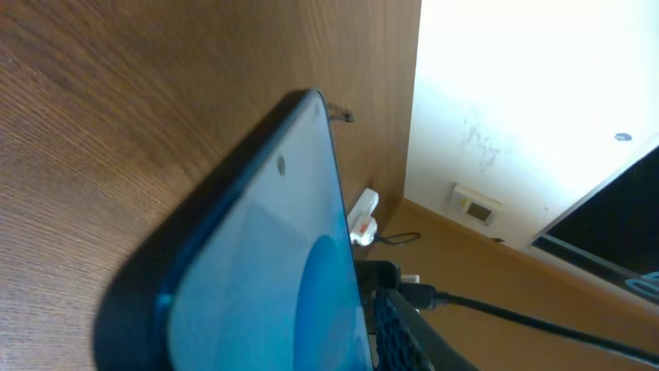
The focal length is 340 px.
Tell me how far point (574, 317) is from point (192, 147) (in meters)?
1.034

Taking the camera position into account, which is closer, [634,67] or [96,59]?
[96,59]

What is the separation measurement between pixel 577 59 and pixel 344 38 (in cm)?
31.9

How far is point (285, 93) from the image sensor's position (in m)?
0.319

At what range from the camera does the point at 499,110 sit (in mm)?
584

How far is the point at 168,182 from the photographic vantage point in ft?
0.809

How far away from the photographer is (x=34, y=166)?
16.9 cm

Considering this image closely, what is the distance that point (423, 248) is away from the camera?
3.401ft

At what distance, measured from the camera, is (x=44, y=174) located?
17.5cm

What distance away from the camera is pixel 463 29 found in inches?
19.41

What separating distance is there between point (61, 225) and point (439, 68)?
569 mm

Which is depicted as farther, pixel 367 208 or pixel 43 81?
pixel 367 208

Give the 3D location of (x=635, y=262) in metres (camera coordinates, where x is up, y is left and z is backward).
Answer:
(-0.176, -0.709, -0.768)

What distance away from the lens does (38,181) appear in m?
0.173

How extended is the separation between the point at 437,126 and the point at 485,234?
1.520 feet

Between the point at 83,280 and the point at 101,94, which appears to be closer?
the point at 101,94

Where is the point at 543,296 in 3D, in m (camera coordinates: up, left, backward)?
(-0.300, -0.582, -0.905)

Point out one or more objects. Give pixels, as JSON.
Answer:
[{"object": "screen", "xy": [257, 257]}]
